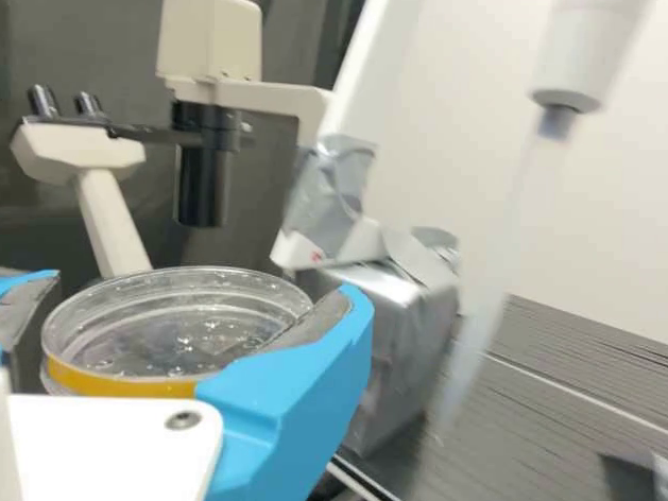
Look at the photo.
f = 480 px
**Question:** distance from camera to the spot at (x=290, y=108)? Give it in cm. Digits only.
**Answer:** 34.0

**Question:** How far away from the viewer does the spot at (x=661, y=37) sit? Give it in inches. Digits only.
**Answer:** 28.9

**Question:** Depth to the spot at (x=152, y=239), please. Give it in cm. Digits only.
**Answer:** 86.9

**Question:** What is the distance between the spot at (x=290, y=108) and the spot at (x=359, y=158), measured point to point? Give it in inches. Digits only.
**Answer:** 2.7

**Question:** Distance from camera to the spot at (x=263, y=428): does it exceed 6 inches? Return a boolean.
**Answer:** False

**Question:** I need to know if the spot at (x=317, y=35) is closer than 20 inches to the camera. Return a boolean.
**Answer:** False

